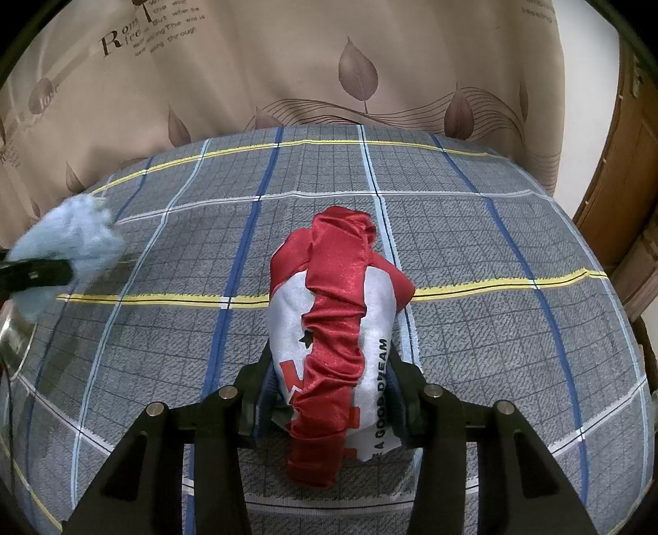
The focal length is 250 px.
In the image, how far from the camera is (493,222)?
6.86 inches

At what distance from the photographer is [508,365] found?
10.4cm

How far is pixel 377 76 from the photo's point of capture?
0.246m

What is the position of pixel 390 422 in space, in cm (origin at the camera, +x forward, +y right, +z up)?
(7.8, 2.2, -5.1)

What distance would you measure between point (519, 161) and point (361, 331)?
0.395m

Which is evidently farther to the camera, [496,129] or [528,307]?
[496,129]

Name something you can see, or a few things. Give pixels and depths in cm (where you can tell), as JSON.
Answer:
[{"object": "wooden door", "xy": [633, 165]}, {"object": "bedspread", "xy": [515, 349], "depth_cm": 10.8}]

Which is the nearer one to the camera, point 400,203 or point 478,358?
point 478,358

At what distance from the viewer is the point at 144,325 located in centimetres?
13.3

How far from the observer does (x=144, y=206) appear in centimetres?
23.2

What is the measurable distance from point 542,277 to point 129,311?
302 millimetres

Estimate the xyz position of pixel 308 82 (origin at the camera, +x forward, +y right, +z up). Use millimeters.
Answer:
(253, -26, 253)

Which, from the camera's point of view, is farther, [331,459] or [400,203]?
[400,203]

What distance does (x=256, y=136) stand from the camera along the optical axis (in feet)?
0.927

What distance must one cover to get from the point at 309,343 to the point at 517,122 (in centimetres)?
43.4

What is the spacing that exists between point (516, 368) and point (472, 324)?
0.037m

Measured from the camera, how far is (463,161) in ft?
0.817

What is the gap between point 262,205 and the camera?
0.203 m
